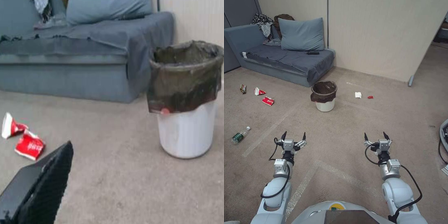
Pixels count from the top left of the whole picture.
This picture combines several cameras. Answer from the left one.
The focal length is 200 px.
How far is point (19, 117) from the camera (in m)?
1.138
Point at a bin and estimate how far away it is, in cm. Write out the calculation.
Pixel: (187, 127)
Opposite edges: (147, 94), (216, 102)
Size in pixels = sqrt((216 - 147)^2 + (102 - 94)^2) = 69 px
Actual size ≈ 22.1 cm
Distance from the camera = focal length * actual size / size in pixels = 200 * 22.1 / 69 = 64.1 cm
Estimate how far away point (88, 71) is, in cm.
114.4
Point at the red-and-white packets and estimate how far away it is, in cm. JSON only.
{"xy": [29, 145], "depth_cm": 83.8}
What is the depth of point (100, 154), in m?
0.787
